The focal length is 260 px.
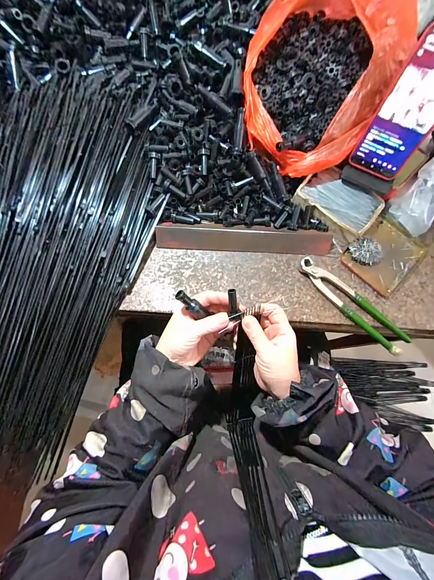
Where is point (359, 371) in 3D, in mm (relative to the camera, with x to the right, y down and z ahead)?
(626, 360, 1124)

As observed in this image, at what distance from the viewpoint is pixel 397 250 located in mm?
440

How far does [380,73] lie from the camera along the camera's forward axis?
1.142ft

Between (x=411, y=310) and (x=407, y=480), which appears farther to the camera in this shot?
(x=411, y=310)

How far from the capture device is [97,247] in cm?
38.7

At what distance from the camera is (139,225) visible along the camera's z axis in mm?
411

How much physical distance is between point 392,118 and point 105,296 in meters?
0.486

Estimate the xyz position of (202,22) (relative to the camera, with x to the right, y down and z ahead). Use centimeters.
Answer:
(-2.8, -50.2, 48.0)

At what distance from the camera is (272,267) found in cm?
42.7

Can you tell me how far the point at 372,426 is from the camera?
0.315m

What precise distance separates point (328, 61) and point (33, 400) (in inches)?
26.24

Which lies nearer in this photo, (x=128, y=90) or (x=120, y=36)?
(x=128, y=90)

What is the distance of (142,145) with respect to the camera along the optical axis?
0.414 meters

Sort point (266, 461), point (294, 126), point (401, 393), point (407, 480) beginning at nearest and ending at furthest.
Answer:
point (407, 480) < point (266, 461) < point (294, 126) < point (401, 393)

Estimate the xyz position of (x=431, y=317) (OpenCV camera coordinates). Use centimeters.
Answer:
(34.3, 4.4, 40.9)

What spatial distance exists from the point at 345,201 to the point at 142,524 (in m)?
0.496

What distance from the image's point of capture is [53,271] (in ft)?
1.232

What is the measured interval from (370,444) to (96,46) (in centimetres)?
77.8

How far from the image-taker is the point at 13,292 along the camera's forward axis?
0.368 metres

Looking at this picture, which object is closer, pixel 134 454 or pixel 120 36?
pixel 134 454

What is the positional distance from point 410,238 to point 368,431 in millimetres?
333

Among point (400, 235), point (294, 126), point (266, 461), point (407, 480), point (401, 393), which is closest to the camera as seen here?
point (407, 480)

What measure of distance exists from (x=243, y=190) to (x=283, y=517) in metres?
0.412
